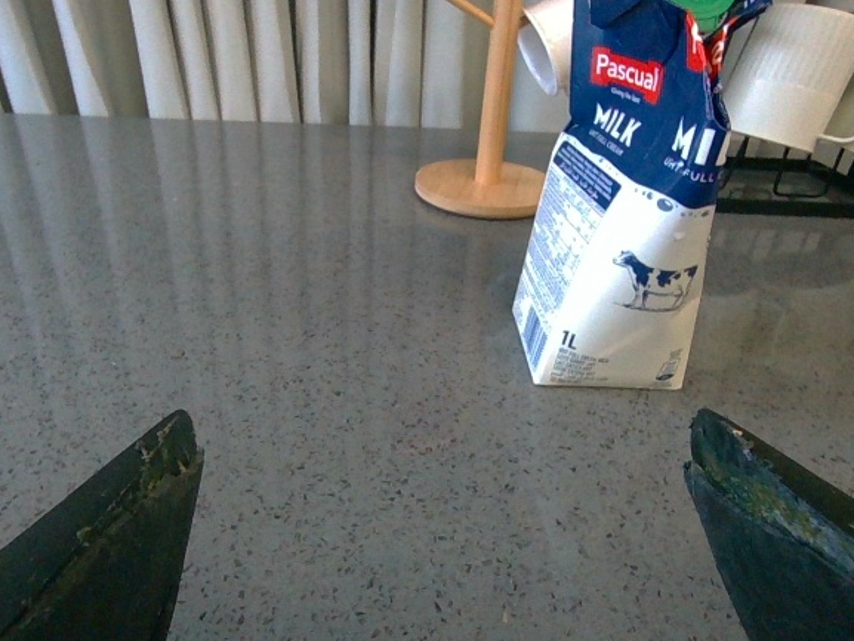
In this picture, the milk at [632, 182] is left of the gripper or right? right
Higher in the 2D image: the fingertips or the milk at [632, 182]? the milk at [632, 182]
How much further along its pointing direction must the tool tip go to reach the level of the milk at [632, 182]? 15 cm
